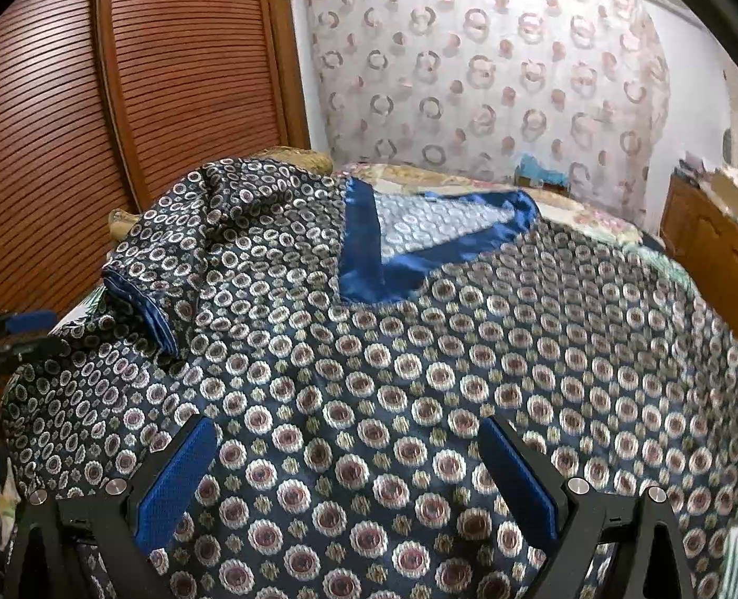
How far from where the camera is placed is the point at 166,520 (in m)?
0.060

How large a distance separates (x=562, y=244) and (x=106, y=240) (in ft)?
3.362

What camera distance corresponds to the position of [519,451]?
0.275 ft

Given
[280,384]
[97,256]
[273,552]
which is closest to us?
[273,552]

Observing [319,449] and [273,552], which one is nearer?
[273,552]

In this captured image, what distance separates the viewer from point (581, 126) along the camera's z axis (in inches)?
54.43

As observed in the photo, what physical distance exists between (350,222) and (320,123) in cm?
219.6

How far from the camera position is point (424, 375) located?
0.575 feet

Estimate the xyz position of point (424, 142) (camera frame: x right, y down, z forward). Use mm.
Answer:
(366, -1015, 1921)

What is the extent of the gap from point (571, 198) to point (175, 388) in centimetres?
211.4

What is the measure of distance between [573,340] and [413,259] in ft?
0.458

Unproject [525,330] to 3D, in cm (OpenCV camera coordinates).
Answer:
(10.3, 1.9, 19.8)

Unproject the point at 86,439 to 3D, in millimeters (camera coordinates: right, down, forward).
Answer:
(-177, 84, 132)

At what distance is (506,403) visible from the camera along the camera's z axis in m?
0.157

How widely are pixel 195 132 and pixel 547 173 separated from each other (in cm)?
176.0

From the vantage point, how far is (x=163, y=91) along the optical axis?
68.1 cm

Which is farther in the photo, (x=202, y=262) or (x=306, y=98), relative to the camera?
(x=306, y=98)

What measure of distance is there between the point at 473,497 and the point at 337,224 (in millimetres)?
274

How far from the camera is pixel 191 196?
298 mm

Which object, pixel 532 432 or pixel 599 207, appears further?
pixel 599 207

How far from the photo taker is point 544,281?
0.779ft

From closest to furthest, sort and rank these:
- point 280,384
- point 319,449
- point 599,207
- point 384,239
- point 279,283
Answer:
1. point 319,449
2. point 280,384
3. point 279,283
4. point 384,239
5. point 599,207

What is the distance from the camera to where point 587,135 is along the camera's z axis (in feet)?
4.581
